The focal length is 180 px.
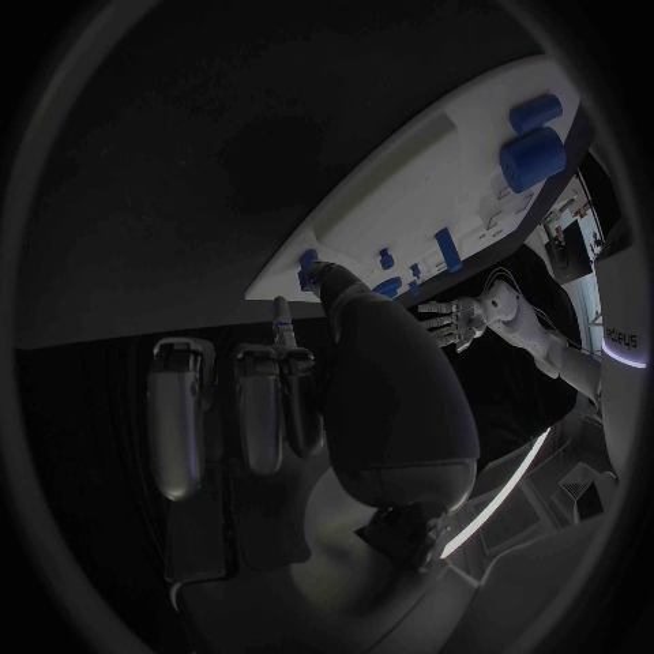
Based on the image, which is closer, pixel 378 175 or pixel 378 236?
pixel 378 175

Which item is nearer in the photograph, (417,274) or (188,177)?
(188,177)

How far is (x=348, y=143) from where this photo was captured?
85 mm

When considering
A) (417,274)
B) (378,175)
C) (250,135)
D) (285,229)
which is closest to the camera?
(250,135)

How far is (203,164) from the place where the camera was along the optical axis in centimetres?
6.7

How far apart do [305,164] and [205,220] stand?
0.070 metres

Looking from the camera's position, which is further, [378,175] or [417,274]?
[417,274]

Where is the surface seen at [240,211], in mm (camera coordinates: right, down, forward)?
(-54, -60, 104)

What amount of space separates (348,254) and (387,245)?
42 mm

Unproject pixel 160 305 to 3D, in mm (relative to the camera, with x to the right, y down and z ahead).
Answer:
(-169, -17, 146)

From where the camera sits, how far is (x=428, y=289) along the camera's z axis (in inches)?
21.61

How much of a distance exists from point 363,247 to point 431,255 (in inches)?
6.85

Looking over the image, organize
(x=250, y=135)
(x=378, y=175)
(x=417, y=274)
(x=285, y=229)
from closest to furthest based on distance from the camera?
(x=250, y=135) < (x=378, y=175) < (x=285, y=229) < (x=417, y=274)

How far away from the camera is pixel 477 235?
0.693ft

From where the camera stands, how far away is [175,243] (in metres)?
0.099

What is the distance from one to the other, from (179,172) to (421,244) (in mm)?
217

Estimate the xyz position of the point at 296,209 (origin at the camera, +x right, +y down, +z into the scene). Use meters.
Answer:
(-0.019, -0.067, 0.121)

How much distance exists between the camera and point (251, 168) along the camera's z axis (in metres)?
0.082

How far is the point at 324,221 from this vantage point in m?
0.120

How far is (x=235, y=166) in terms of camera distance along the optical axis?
7.7cm

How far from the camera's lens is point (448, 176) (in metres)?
0.091

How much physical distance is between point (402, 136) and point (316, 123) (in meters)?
0.050
